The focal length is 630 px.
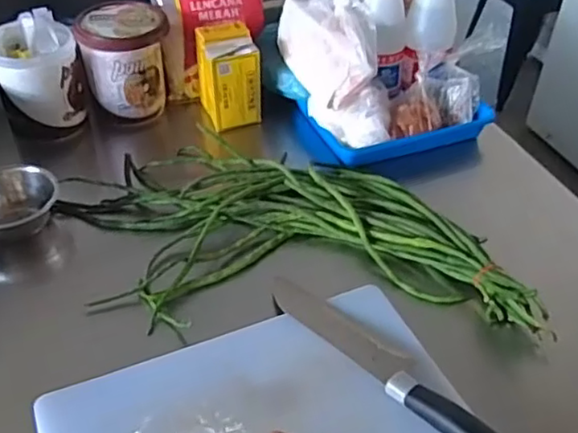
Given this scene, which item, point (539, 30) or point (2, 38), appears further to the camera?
point (539, 30)

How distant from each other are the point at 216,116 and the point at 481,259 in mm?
424

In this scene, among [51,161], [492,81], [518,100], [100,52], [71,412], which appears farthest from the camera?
[492,81]

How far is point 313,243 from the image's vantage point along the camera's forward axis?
0.755 metres

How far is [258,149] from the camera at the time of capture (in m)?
0.927

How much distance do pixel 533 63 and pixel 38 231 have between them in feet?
6.863

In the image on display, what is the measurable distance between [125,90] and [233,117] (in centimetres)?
15.2

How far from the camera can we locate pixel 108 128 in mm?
952

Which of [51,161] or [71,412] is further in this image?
[51,161]

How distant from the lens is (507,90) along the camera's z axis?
95.77 inches

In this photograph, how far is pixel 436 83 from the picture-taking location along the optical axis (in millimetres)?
875

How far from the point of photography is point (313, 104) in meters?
0.844

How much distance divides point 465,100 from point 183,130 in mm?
425

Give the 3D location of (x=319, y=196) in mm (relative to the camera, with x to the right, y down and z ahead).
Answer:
(37, -24, 757)

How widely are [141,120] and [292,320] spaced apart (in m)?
0.457

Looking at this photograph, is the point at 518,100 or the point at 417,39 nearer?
the point at 417,39

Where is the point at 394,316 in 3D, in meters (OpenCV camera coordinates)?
(0.106, 0.100, 0.635)

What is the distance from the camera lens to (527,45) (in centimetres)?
250.8

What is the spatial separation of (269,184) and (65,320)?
302mm

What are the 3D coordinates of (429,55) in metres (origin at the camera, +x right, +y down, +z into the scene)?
(0.191, -0.220, 0.853)

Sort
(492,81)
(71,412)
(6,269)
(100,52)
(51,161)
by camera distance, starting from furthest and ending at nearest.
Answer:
(492,81) > (51,161) > (100,52) > (6,269) > (71,412)

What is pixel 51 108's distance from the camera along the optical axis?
836 millimetres

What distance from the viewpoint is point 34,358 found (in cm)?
75.7
